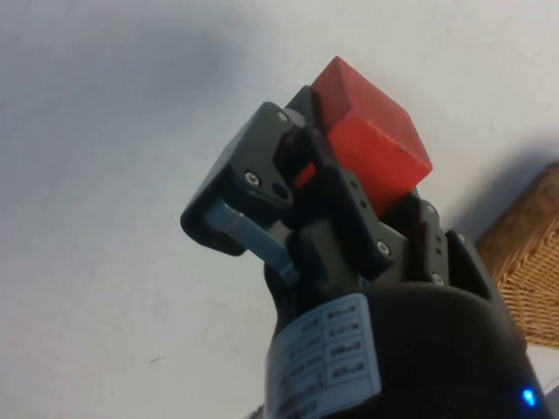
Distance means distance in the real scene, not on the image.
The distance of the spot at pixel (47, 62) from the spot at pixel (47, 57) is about 3 mm.
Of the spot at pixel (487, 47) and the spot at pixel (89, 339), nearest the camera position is the spot at pixel (487, 47).
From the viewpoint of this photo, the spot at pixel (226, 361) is 547 mm away.
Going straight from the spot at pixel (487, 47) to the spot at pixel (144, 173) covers 254 mm.
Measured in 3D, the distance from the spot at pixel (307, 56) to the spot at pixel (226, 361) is 332 mm.
